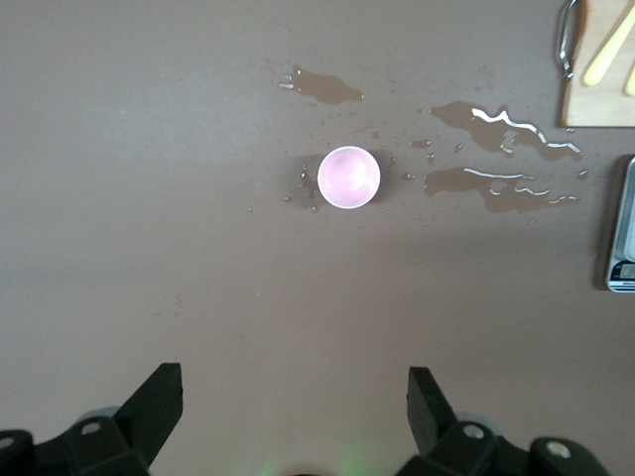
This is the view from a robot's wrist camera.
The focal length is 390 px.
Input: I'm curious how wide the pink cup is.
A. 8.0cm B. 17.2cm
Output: A
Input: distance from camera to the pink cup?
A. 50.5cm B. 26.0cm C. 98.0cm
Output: A
